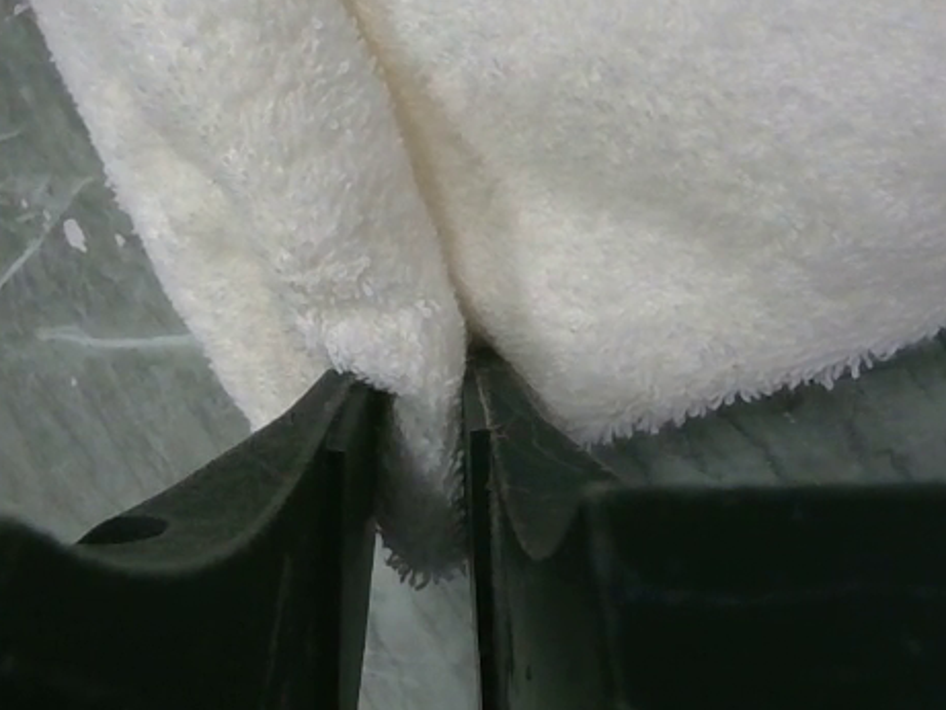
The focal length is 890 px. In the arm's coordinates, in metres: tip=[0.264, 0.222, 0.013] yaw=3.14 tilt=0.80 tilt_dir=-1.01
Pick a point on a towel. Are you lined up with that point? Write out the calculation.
Towel: pixel (647, 74)
Spot straight below the gripper: (457, 348)
Offset right in the image ≈ 0.042 m
Offset up in the image ≈ 0.049 m
Image right, in the arm's axes = (cos(yaw), sin(yaw)) = (cos(3.14), sin(3.14)) = (-1.000, 0.002)
Image up, in the arm's axes = (-sin(yaw), cos(yaw)) = (-0.002, -1.000)
Move = offset right · image right + offset up · image up = 0.042 · (-1.000, 0.002) + 0.049 · (-0.002, -1.000) = (-0.042, -0.049) m
Goal = tip + move = (0.264, 0.222) + (-0.042, -0.049) = (0.222, 0.173) m
Length of the move = √((-0.042)² + (-0.049)²) = 0.065 m
Lined up (within 0.02 m)? 0.065 ≥ 0.02, so no
